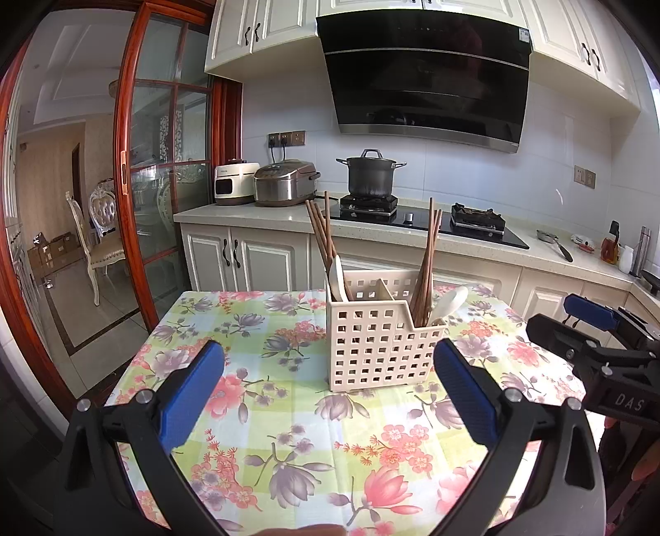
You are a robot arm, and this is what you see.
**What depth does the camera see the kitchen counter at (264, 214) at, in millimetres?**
1005 mm

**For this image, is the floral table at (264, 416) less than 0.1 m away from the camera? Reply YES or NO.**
NO

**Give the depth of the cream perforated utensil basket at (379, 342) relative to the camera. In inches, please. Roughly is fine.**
11 in

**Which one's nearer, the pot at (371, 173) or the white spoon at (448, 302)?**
The white spoon

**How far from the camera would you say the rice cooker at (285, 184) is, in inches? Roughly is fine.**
43 in

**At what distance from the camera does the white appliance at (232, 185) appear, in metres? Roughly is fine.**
1.20 m

